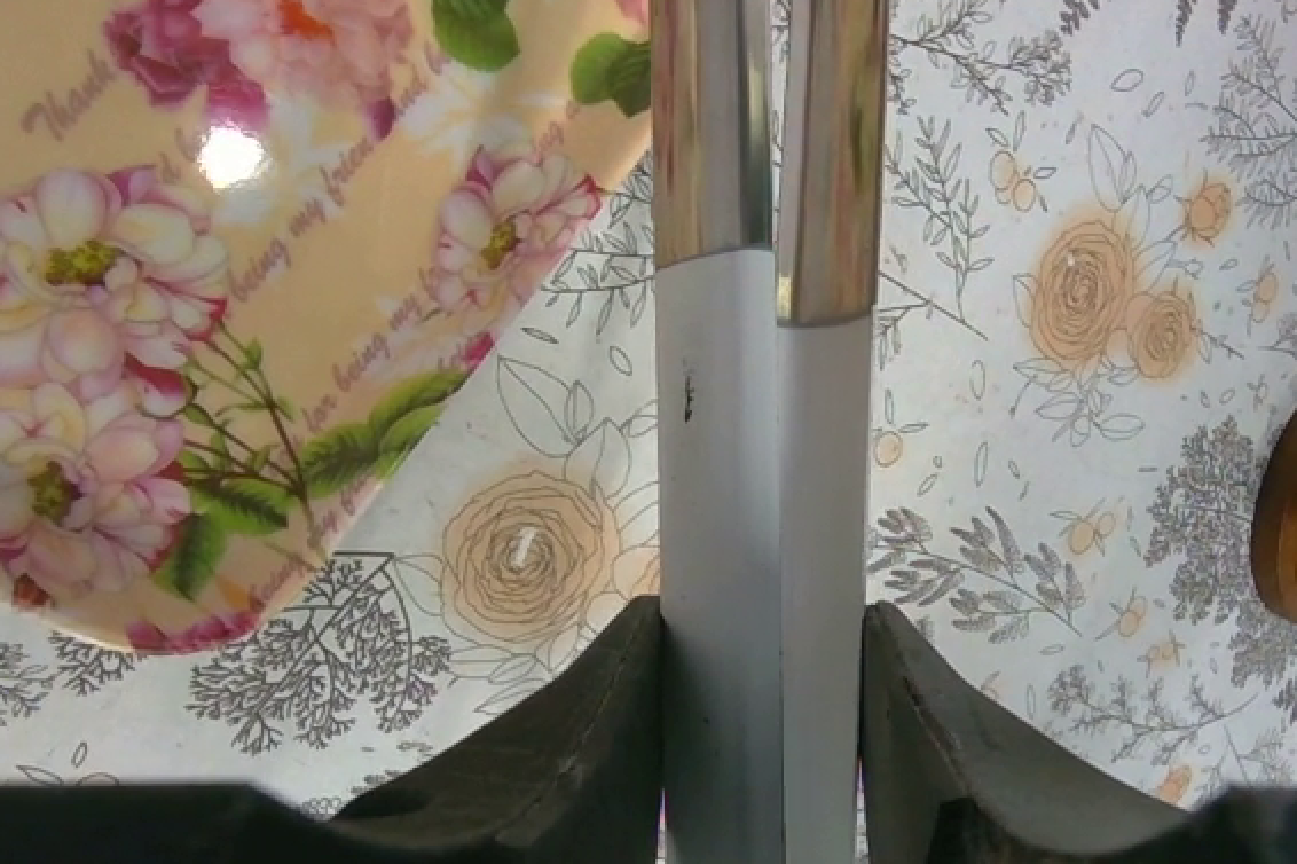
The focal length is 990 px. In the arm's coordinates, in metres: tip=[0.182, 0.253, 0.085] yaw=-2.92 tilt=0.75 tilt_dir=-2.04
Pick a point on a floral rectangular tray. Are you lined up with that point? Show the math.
Floral rectangular tray: pixel (205, 173)
Where the gripper would land if lowered vertically: (575, 487)
Offset right in the picture: about -0.062 m
Offset up in the picture: about 0.066 m
Picture right, in the arm's axes = (cos(yaw), sin(yaw)) = (cos(-2.92), sin(-2.92)) = (-0.976, -0.220)
Picture up, in the arm's axes = (-sin(yaw), cos(yaw)) = (0.220, -0.976)
Move = offset right * picture right + offset up * picture up = -0.062 * (-0.976, -0.220) + 0.066 * (0.220, -0.976) = (0.075, -0.051) m
Target = tip + move = (0.182, 0.253) + (0.075, -0.051) = (0.257, 0.202) m
Length of the move = sqrt(0.075^2 + (-0.051)^2) = 0.091 m
Lined up (within 0.02 m)? 0.091 >= 0.02, so no
